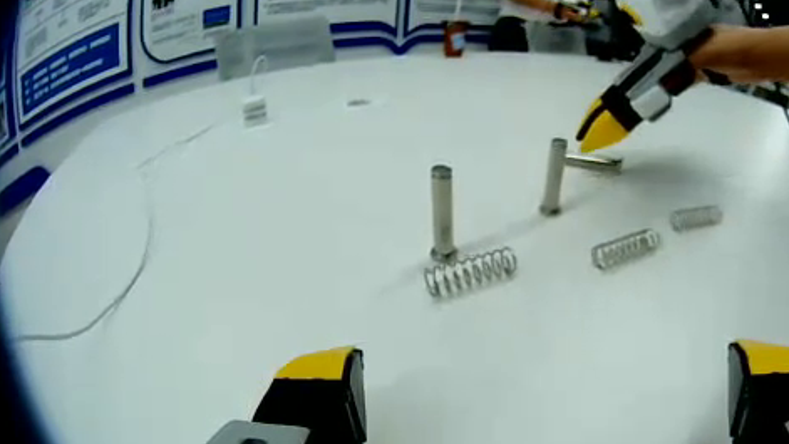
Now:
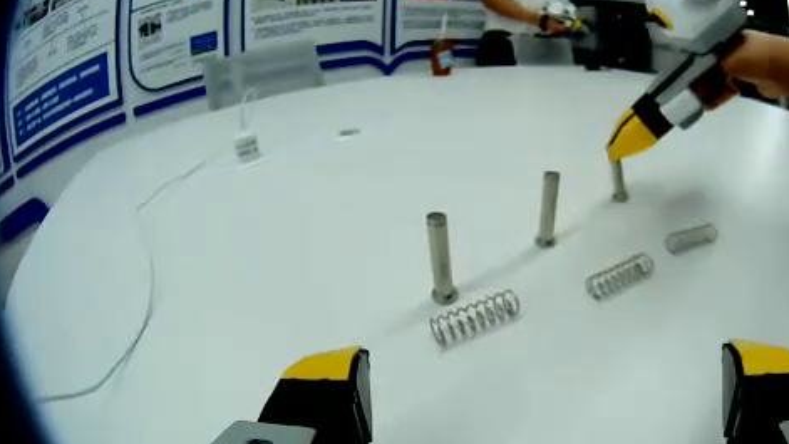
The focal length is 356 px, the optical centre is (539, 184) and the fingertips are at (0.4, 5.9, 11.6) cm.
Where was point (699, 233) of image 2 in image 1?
[704, 214]
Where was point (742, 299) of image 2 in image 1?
[746, 284]
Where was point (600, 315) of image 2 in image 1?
[603, 287]
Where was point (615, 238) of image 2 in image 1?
[621, 212]
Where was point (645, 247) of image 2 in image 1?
[651, 222]
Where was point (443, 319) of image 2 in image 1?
[438, 269]
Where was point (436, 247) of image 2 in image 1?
[439, 201]
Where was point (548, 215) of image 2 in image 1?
[554, 184]
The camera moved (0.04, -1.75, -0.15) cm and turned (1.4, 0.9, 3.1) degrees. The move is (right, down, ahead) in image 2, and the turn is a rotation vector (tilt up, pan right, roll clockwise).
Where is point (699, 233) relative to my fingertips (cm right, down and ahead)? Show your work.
Match in image 1: (704, 214)
Lens distortion: too large to triangulate
Depth by eye ~ 27.9 cm
Right of the camera ~ 13.6 cm
Down from the camera ~ 4.2 cm
From the fingertips = (right, down, depth) - fingertips = (13.6, 4.2, 27.9) - (0.4, 5.9, 11.6) = (13.2, -1.7, 16.3) cm
Would closing now pinch that exact spot? no
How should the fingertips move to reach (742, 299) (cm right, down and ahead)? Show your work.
Match in image 1: (746, 284)
Lens distortion: too large to triangulate
Depth by eye ~ 21.9 cm
Right of the camera ~ 14.8 cm
Down from the camera ~ 8.3 cm
From the fingertips = (right, down, depth) - fingertips = (14.8, 8.3, 21.9) - (0.4, 5.9, 11.6) = (14.4, 2.4, 10.3) cm
Would closing now pinch that exact spot? no
